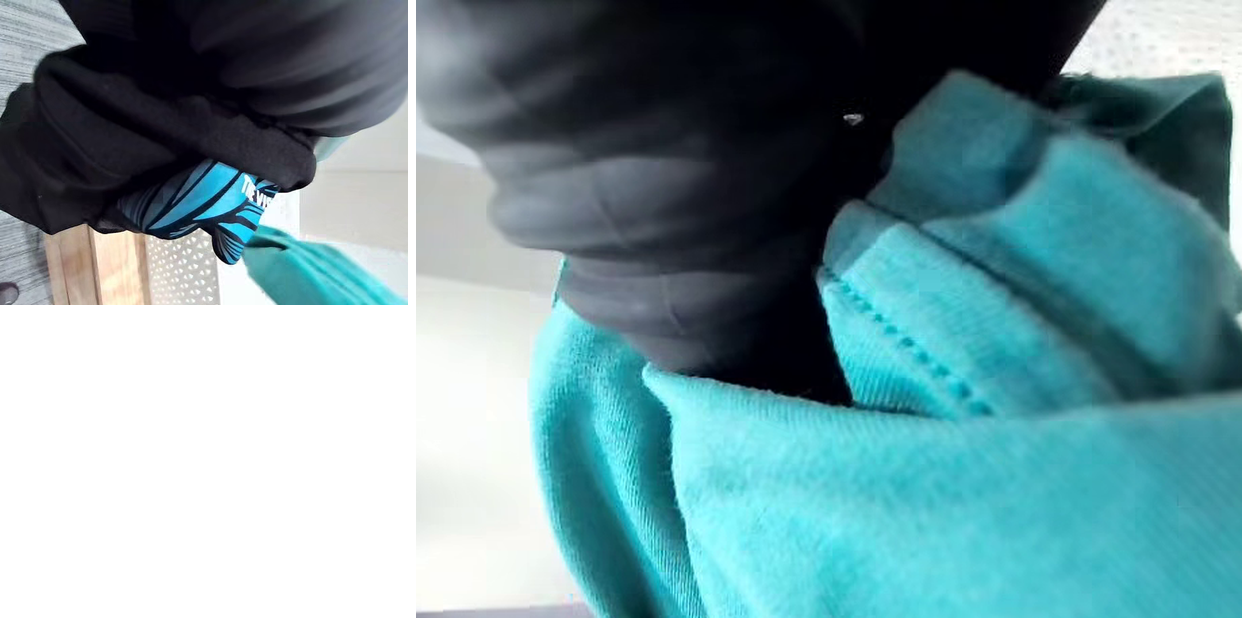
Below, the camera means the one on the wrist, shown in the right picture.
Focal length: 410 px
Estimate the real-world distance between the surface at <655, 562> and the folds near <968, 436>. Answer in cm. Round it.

~7 cm

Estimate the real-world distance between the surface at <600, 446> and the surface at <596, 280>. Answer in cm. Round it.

~4 cm

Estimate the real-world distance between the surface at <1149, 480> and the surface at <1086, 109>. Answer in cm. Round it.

~9 cm

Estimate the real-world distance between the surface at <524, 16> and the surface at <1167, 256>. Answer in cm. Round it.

~7 cm

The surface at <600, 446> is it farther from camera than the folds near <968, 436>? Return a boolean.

true

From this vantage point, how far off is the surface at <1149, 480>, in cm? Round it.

~4 cm

